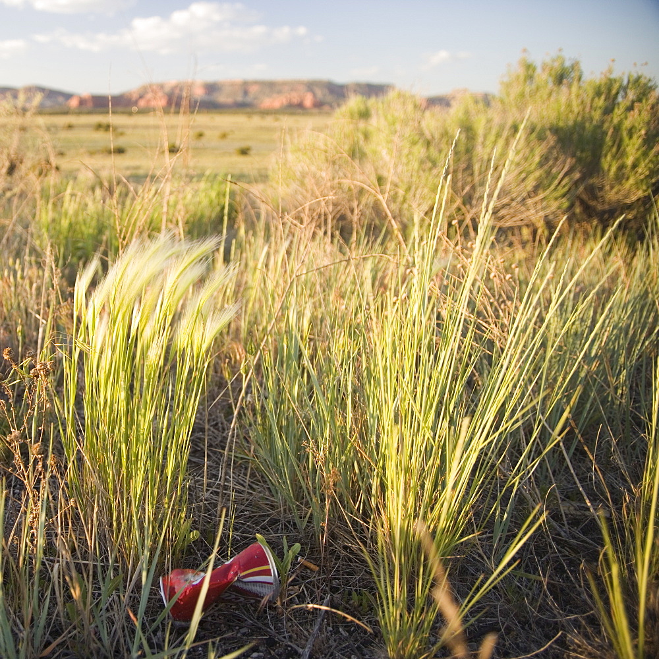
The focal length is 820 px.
How far away does the crushed red can sit from the point where this was shot? Tell me briefly.
The depth is 34.1 inches.
What's the physical length of the crushed red can? Tell me briefly.
My estimate is 4.9 inches.
